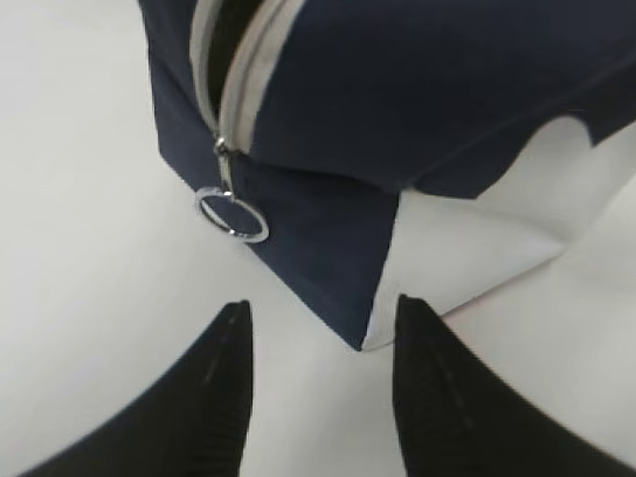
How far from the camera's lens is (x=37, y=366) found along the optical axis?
242mm

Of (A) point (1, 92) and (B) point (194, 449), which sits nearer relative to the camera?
(B) point (194, 449)

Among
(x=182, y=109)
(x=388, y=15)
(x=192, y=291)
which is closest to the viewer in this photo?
(x=388, y=15)

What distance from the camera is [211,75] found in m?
0.15

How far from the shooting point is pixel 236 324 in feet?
0.34

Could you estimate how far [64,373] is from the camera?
241 millimetres

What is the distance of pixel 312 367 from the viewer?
244 mm

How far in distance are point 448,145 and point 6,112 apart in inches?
10.53

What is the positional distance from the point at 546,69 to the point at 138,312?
0.658ft

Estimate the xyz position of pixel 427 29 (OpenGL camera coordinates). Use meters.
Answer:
(0.020, 0.039, -0.106)

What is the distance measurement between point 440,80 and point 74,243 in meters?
0.21

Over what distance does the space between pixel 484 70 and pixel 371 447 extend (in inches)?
6.59

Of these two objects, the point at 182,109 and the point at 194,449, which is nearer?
the point at 194,449

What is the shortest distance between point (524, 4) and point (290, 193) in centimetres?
10.1

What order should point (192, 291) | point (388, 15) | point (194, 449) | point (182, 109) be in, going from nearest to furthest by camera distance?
point (194, 449)
point (388, 15)
point (182, 109)
point (192, 291)

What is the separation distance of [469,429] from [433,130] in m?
0.07

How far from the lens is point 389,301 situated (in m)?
0.21

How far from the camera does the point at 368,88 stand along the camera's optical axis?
0.388ft

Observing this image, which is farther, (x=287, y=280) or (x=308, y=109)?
(x=287, y=280)

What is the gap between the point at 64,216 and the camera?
0.28 metres

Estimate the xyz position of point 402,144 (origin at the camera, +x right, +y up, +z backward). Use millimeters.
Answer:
(20, 22, -131)

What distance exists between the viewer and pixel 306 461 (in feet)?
0.75

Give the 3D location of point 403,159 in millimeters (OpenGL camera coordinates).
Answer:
(21, 19, -137)
